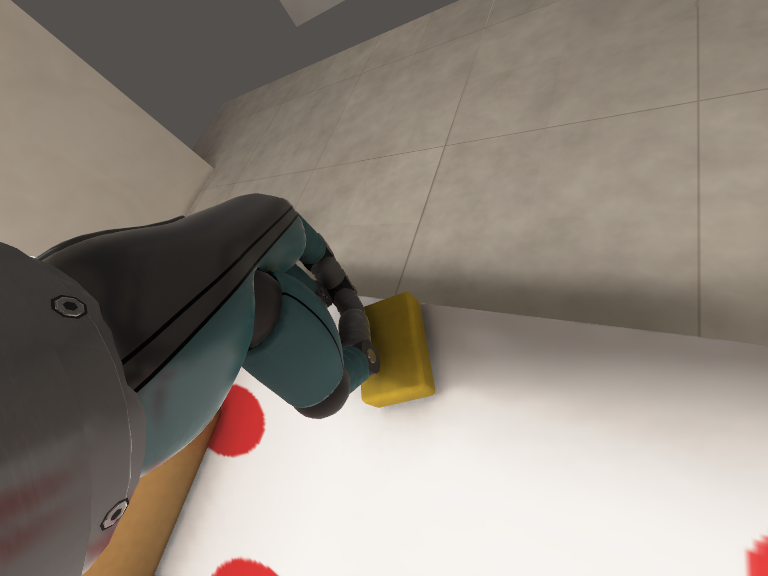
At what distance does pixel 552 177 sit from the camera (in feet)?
3.535

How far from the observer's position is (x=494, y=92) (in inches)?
55.41

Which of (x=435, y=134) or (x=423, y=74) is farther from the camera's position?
(x=423, y=74)

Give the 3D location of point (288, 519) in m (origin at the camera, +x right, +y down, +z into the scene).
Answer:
(-0.050, 0.122, 0.172)

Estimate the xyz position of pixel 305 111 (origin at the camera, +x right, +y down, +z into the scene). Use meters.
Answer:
(-0.548, -1.232, 2.278)

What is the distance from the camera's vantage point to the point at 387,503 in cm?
15.2

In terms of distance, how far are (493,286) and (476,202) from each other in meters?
0.355

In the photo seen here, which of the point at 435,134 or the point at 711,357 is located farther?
the point at 435,134

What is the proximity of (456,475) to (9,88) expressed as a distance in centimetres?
279.1

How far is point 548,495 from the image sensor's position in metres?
0.126

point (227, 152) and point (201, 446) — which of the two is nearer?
point (201, 446)

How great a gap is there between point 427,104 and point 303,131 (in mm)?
929

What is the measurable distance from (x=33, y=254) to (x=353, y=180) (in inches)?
73.60

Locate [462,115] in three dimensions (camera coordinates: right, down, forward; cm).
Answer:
(34.7, -76.2, 144.1)

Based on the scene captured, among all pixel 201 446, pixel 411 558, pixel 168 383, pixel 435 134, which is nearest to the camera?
pixel 168 383

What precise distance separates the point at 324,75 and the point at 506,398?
281.9 centimetres

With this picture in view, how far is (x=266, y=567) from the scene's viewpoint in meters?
0.166

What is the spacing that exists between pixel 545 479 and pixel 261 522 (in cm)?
15.0

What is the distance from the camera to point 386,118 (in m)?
1.731

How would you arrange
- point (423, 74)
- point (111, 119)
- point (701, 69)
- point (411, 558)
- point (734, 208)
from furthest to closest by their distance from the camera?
point (111, 119), point (423, 74), point (701, 69), point (734, 208), point (411, 558)

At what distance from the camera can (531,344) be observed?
153 millimetres

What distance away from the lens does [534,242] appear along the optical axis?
100.4 cm

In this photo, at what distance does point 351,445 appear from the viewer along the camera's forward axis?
0.174 metres
